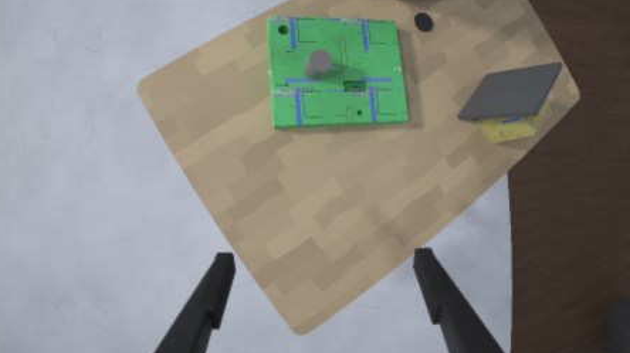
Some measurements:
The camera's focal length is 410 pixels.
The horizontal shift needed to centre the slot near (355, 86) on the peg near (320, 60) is 3.8 cm.
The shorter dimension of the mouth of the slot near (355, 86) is 1.0 cm.
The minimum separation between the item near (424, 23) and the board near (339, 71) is 2.9 cm.
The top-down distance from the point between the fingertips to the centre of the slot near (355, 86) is 13.8 cm.
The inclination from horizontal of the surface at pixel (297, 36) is 0°.
